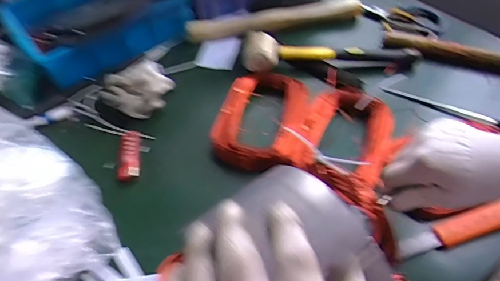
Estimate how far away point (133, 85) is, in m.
0.579
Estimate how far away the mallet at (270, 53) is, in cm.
63.4
